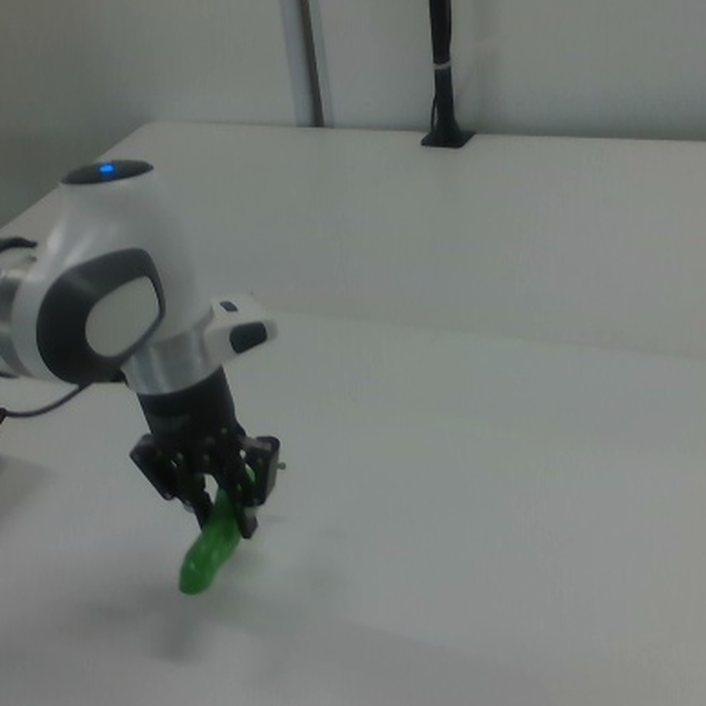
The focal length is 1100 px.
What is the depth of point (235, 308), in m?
0.895
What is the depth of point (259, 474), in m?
0.926
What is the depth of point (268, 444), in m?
0.925
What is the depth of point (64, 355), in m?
0.755
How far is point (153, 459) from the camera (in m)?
0.966
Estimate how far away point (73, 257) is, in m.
0.764
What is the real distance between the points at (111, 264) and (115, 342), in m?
0.055
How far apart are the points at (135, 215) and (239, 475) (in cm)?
26.6
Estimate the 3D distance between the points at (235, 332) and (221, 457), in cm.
11.8
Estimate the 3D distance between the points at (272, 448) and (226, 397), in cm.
5.8
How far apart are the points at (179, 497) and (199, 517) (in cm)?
2.5
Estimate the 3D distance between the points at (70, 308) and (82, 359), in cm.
3.7
